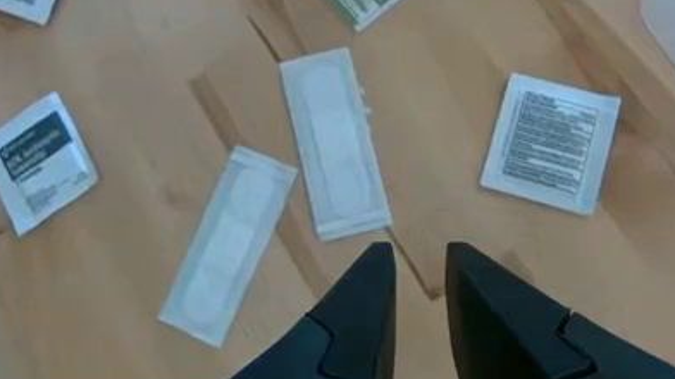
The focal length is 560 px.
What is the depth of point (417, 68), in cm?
26.9
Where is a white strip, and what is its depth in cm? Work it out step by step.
Location: (333, 143)
Edge pixels: (315, 53), (355, 233)
Span in pixels = sqrt((355 - 315)^2 + (233 - 53)^2) = 184 px
Actual span ≈ 9.0 cm
Depth = focal length * actual span / span in pixels = 560 * 9.0 / 184 = 27.4 cm
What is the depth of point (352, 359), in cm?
6.4
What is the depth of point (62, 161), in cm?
27.7
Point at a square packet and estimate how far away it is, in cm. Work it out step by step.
Location: (550, 138)
Edge pixels: (492, 127), (609, 158)
Span in pixels = sqrt((609 - 492)^2 + (158 - 127)^2) = 121 px
Actual span ≈ 5.4 cm
Depth = focal length * actual span / span in pixels = 560 * 5.4 / 121 = 25.0 cm
